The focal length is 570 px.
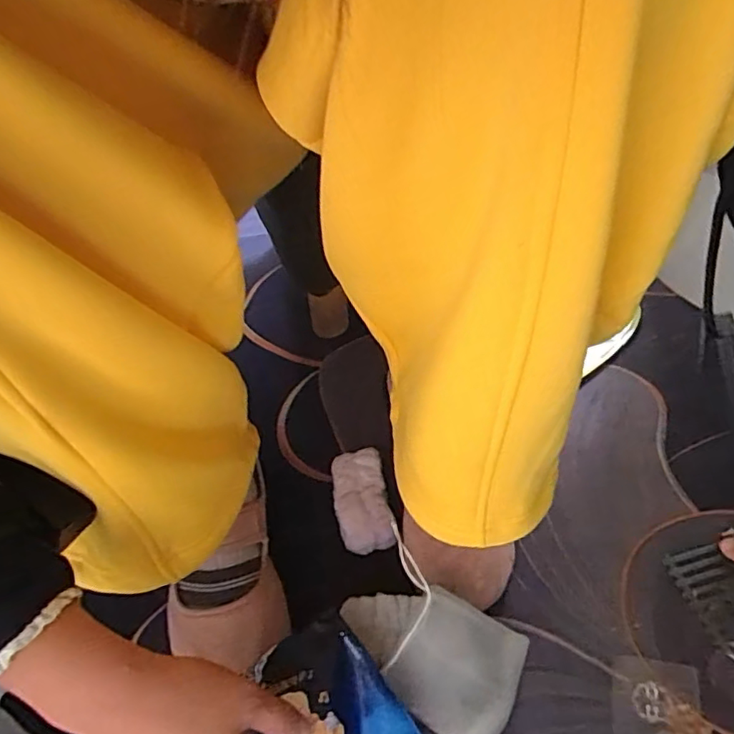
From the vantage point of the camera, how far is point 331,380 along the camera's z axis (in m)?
0.618

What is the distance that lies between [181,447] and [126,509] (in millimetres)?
47

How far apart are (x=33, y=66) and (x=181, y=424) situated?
189mm

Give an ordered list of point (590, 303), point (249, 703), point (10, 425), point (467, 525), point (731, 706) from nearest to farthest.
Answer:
point (590, 303) → point (10, 425) → point (249, 703) → point (467, 525) → point (731, 706)

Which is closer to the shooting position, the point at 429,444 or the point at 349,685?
the point at 429,444

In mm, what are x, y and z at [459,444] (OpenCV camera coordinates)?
(49, 41, 302)

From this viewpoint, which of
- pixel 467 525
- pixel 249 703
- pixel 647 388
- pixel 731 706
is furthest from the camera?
pixel 647 388

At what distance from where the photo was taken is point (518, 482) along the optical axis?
337mm

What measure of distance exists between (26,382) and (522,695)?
1.296 feet

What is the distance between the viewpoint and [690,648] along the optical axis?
0.431 metres

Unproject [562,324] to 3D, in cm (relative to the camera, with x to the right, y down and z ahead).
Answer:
(7.6, -1.6, 22.1)

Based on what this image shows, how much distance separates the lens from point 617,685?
1.385 ft

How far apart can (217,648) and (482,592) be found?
20.7cm

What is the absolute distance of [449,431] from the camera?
0.303 metres

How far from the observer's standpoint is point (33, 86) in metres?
0.183

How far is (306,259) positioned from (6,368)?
1.318 feet

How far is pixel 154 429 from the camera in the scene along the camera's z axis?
0.308 m

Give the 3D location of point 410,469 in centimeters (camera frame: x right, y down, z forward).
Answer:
(2.8, 6.5, 36.0)

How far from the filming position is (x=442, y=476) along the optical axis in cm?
32.7

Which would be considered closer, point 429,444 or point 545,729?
point 429,444

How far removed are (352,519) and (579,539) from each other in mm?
199

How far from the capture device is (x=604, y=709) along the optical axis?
0.414 m

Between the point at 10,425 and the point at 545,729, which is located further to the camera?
the point at 545,729
